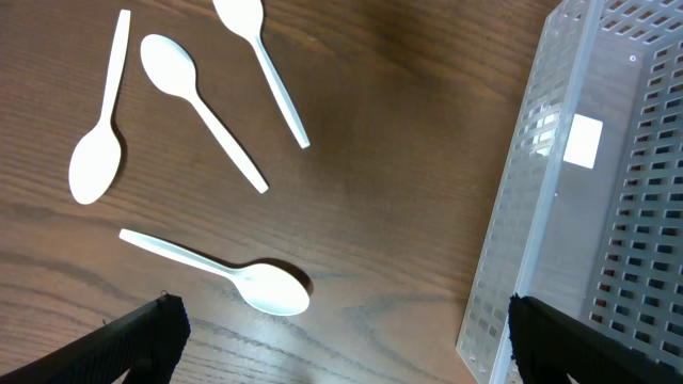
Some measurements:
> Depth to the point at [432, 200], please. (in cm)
30.3cm
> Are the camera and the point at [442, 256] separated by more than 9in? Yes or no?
yes
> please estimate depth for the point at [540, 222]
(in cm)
22.7cm
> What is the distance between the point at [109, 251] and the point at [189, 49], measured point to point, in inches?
7.1in
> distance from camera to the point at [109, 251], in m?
0.283m
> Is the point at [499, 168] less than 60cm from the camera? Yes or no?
yes
